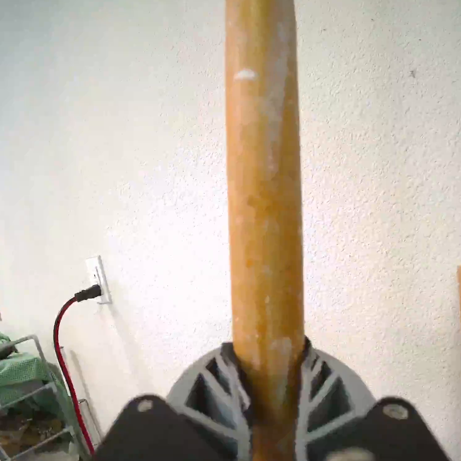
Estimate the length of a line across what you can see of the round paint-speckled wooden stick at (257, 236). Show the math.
Real size ≈ 2.3 cm
Edges: (228, 237), (302, 235)
Apparent size = sqrt((302 - 228)^2 + (237 - 235)^2) = 74 px
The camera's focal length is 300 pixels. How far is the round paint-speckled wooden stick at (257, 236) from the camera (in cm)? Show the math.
Depth = focal length * real size / apparent size = 300 * 2.3 / 74 = 9.3 cm
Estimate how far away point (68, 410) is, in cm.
95.1
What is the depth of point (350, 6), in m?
0.310
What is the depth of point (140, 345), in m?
0.664
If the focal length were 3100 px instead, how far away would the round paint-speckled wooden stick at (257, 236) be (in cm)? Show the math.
Depth = focal length * real size / apparent size = 3100 * 2.3 / 74 = 96.4 cm
